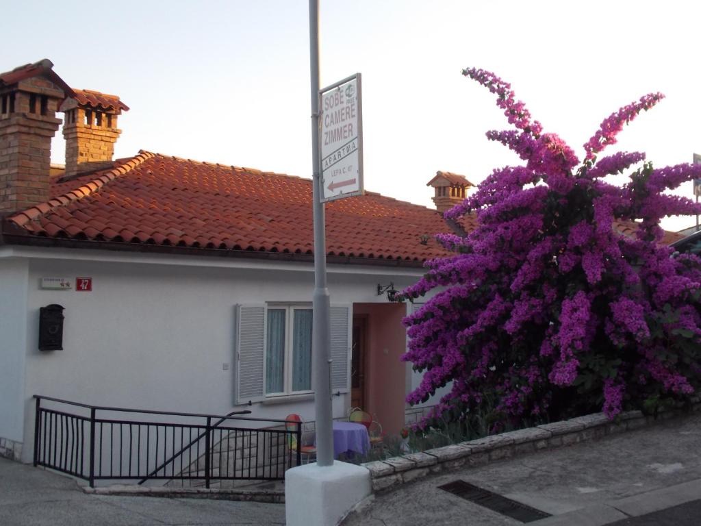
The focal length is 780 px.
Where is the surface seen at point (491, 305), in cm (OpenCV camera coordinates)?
(160, 48, 880)

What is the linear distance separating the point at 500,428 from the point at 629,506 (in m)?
2.61

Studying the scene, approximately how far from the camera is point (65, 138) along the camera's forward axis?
14680mm

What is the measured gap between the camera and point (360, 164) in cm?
580

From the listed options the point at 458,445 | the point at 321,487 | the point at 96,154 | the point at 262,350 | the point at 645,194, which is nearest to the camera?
the point at 321,487

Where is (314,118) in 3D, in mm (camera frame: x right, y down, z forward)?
(-292, -1171, 6328)

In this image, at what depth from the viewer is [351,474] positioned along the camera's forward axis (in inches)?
243

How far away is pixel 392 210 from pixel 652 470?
1136 cm

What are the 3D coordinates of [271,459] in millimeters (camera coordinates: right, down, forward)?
(-1088, 2699, 10719)

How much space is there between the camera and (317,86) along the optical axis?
248 inches

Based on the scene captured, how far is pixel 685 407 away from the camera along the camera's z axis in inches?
332

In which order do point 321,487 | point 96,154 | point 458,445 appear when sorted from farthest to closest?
1. point 96,154
2. point 458,445
3. point 321,487

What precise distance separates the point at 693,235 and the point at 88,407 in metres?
8.28

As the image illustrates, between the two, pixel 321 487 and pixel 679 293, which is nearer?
pixel 321 487

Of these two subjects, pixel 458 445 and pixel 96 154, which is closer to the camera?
pixel 458 445

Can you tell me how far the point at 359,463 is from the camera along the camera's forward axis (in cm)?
801

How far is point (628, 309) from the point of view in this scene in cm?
806

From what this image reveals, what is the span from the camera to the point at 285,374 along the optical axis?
1177 cm

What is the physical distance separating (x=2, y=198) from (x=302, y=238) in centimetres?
438

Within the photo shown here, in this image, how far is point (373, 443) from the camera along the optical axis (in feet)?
39.8

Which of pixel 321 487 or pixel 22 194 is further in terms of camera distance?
pixel 22 194

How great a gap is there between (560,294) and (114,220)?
18.6 feet

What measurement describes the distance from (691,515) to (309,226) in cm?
865
